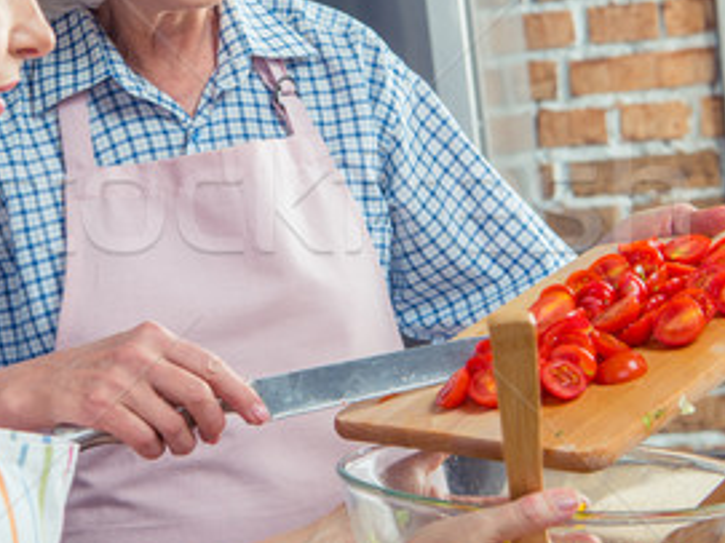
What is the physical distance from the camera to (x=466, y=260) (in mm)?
1249

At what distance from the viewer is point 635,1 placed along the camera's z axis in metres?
2.16

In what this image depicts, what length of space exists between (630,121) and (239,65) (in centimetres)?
111

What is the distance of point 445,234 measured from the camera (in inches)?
49.0

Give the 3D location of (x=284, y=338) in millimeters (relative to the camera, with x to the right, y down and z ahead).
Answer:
(-57, 49, 1159)

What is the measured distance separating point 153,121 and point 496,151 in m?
0.86

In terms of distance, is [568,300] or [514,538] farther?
[568,300]

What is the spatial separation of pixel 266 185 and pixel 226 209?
0.11 ft

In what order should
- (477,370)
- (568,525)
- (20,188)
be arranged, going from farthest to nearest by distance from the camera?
1. (20,188)
2. (477,370)
3. (568,525)

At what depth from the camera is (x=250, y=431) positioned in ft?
3.75

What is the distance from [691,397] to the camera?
0.86 metres

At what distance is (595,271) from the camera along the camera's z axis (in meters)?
1.04

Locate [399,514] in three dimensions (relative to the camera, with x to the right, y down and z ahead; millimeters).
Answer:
(18, 117, 762)

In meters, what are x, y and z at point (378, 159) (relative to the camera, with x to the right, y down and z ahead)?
(0.01, -0.09, 1.23)

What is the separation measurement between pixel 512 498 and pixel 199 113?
550 millimetres

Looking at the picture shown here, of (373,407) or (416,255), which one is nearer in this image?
(373,407)

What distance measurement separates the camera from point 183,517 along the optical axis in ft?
3.70

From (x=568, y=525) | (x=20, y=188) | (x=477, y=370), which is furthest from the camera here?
(x=20, y=188)

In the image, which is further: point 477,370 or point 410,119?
point 410,119

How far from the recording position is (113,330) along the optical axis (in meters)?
1.13

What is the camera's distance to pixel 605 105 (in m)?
2.20

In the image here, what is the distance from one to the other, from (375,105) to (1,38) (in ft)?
1.68

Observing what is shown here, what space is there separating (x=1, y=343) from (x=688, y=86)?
4.25 feet
